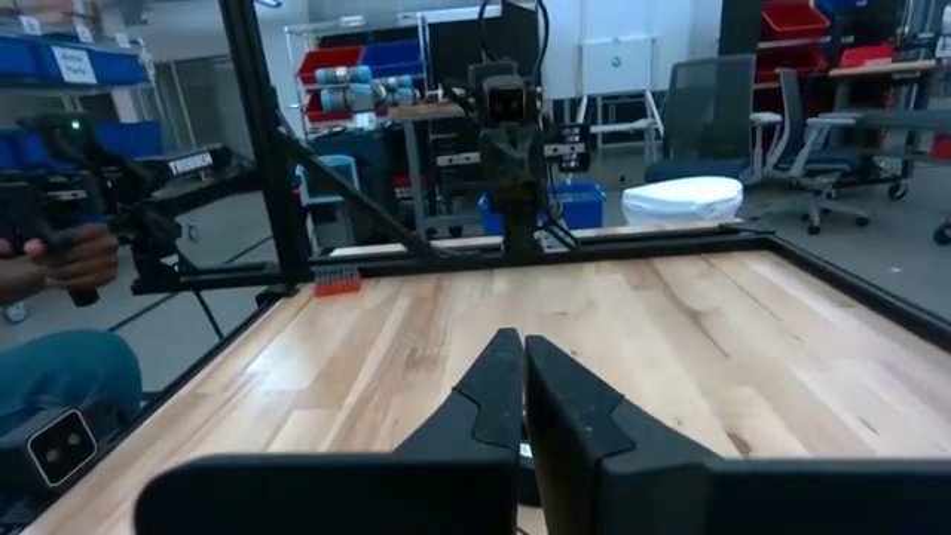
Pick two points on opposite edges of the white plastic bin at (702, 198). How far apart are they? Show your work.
Actual size ≈ 41.5 cm
Opposite edges: (622, 203), (741, 197)
Size in the image = √((741 − 622)² + (203 − 197)²) = 119 px
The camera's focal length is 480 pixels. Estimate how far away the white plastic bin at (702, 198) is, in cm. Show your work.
Depth = focal length × actual size / size in the image = 480 × 41.5 / 119 = 167.4 cm
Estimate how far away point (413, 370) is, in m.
0.477
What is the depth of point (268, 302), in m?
0.694
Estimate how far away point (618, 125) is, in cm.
486.0
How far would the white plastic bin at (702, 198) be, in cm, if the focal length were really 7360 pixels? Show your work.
Depth = focal length × actual size / size in the image = 7360 × 41.5 / 119 = 2566.7 cm
